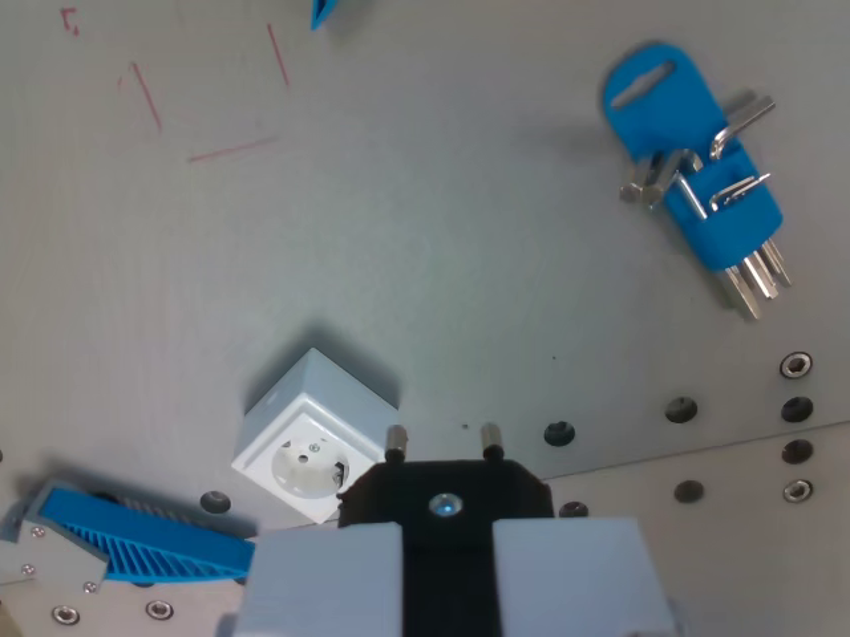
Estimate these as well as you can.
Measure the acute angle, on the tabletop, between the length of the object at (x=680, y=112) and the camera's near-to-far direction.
34 deg
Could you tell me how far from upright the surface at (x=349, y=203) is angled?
90 deg
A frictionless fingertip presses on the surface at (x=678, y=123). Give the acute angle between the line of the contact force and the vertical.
7 deg
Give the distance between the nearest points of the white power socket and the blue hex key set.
16.9 cm
